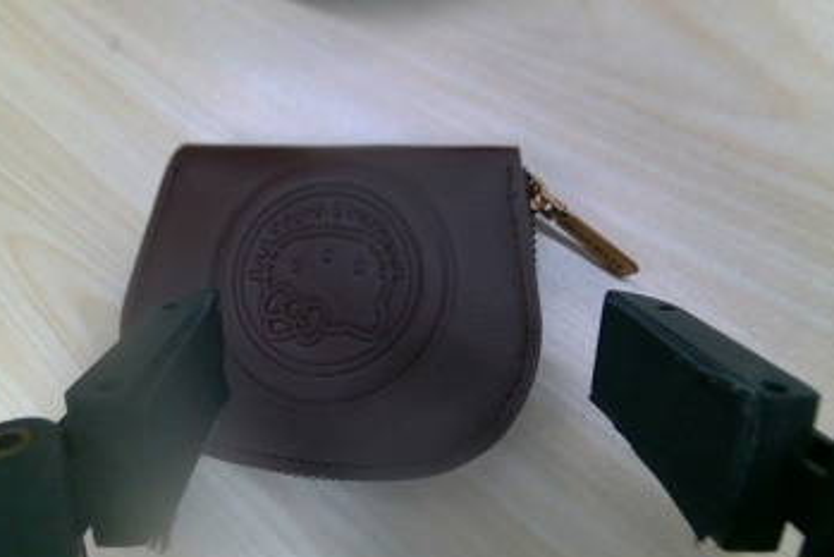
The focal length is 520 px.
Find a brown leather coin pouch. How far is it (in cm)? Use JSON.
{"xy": [362, 245], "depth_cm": 13.1}
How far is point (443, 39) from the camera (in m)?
0.17
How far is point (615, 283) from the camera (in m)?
0.14
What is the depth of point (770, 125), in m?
0.14
